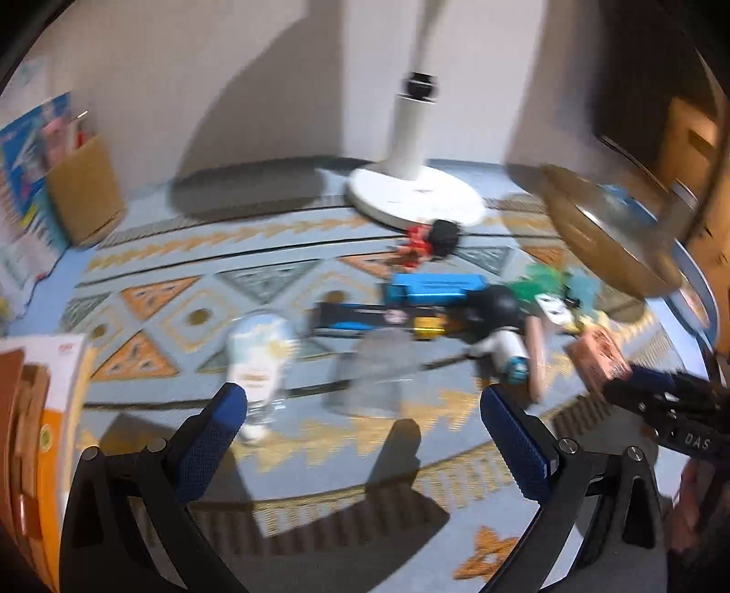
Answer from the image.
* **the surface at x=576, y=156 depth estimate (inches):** 15.2
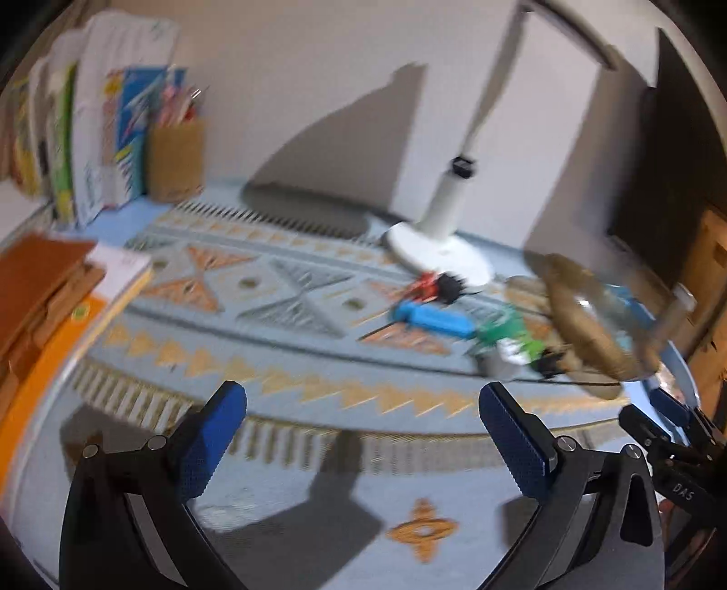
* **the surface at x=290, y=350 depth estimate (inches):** 7.8
